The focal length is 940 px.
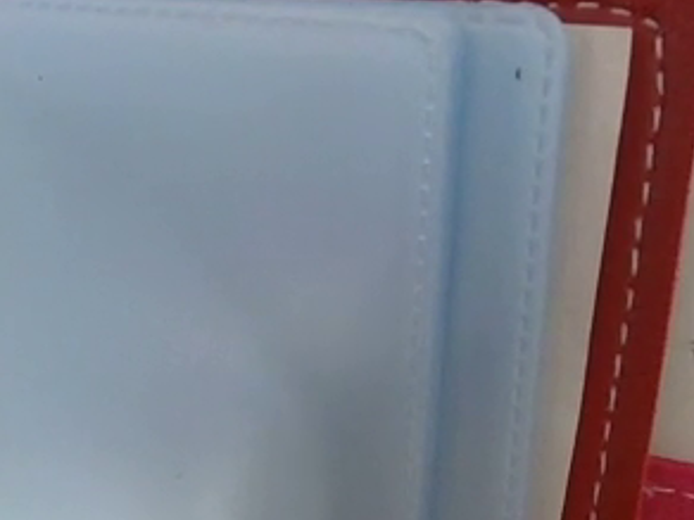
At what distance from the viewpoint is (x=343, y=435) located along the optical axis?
89 mm

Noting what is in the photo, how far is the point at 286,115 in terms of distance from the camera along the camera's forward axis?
8.6 cm

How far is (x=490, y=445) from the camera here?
0.09 m

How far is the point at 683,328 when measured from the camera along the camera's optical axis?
0.275 feet

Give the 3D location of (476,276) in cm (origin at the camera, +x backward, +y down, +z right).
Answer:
(-8.5, 0.2, 1.2)

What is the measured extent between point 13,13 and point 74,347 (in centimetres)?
3.4

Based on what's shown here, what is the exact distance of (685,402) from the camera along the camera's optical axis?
85 mm

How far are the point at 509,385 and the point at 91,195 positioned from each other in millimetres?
44

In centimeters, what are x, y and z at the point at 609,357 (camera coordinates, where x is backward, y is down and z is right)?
(-8.5, 0.9, 2.4)

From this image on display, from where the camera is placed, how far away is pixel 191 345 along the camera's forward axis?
0.09 metres

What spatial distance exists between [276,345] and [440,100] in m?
0.03

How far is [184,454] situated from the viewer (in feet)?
0.31

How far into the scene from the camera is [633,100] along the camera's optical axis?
8.1 centimetres

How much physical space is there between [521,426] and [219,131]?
3.9cm

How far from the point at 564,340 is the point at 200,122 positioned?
3.9 centimetres

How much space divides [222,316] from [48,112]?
0.087 feet

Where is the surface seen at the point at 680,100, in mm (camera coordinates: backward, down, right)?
(-80, -13, 28)

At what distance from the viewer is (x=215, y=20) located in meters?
0.09
